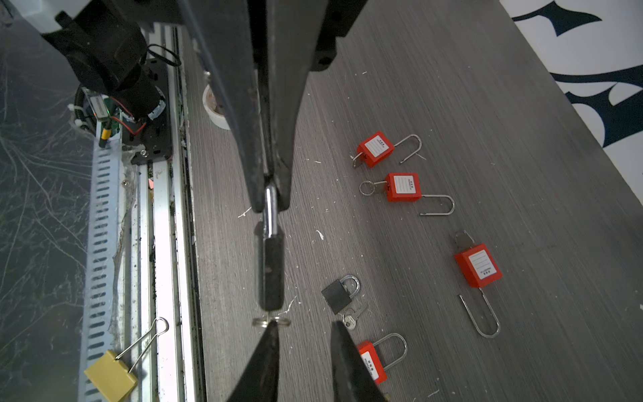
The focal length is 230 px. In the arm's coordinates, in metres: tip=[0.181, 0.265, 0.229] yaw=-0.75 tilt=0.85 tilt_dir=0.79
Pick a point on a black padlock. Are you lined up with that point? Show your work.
Black padlock: pixel (273, 271)
Spot straight below the gripper: (299, 310)
Gap right in the picture ≈ -0.012 m
Gap up in the picture ≈ 0.020 m
Picture right, in the arm's axes = (cos(yaw), sin(yaw)) = (cos(-0.75), sin(-0.75)) = (0.732, -0.682)
Picture up, in the arm's axes = (-sin(yaw), cos(yaw)) = (0.682, 0.732)
Move = gap right × picture right + gap up × picture up = -0.012 × (0.732, -0.682) + 0.020 × (0.682, 0.732) = (0.005, 0.023) m
Target = tip + move = (0.181, 0.265) + (0.005, 0.023) = (0.186, 0.288) m
Distance to move = √(0.005² + 0.023²) = 0.024 m
Lined up (within 0.02 m)? 0.024 ≥ 0.02, so no
